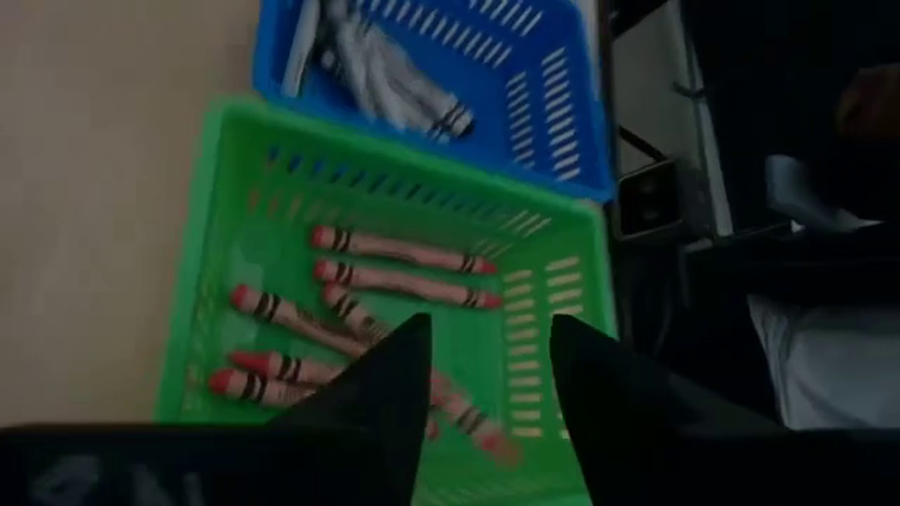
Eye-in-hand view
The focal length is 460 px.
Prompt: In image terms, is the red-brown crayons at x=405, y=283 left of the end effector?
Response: Yes

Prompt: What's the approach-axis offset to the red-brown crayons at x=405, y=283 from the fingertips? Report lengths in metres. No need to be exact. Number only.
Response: 0.08

